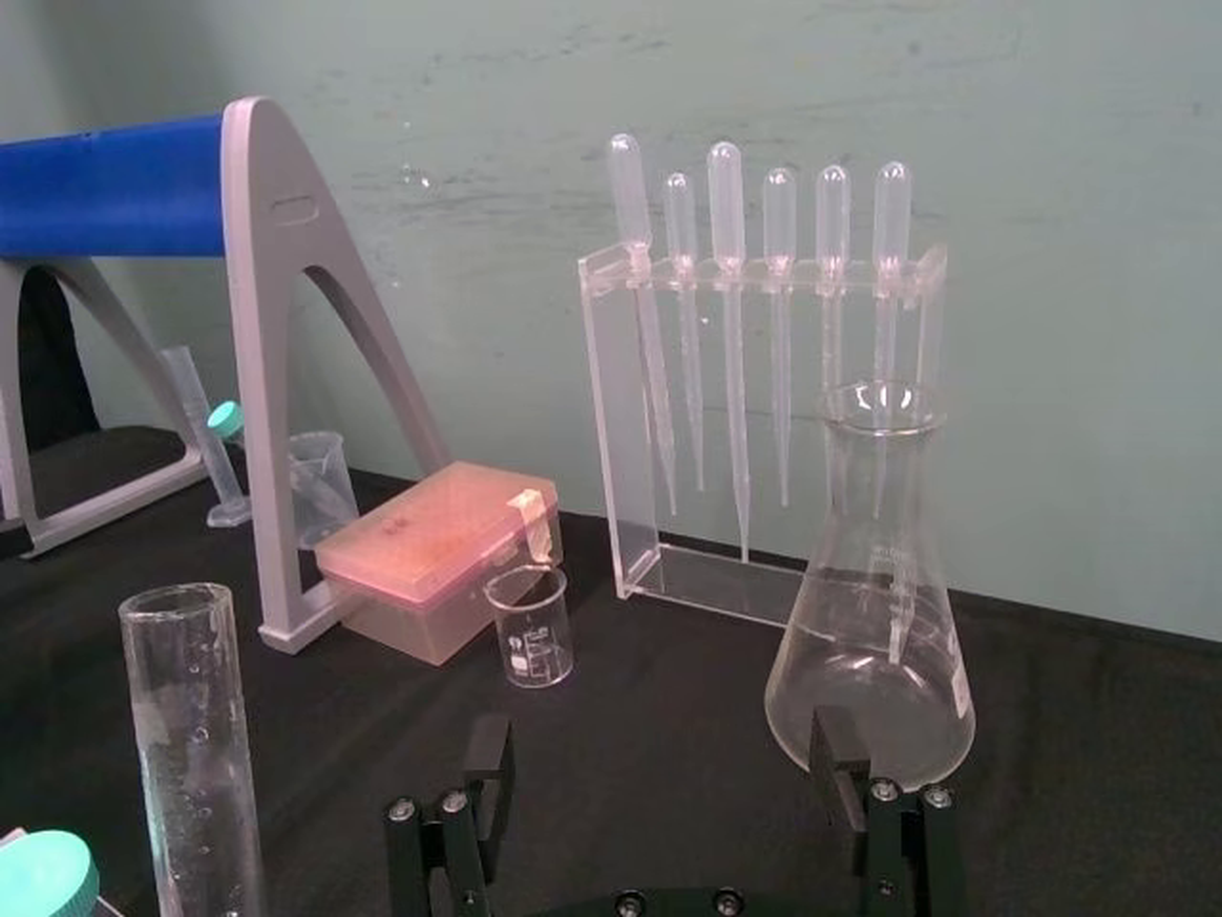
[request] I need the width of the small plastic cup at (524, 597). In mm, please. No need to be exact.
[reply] ~34 millimetres.
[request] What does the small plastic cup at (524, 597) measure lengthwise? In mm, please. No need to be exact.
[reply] ~59 millimetres.
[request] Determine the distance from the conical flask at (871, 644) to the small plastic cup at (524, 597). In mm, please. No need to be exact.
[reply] ~167 millimetres.
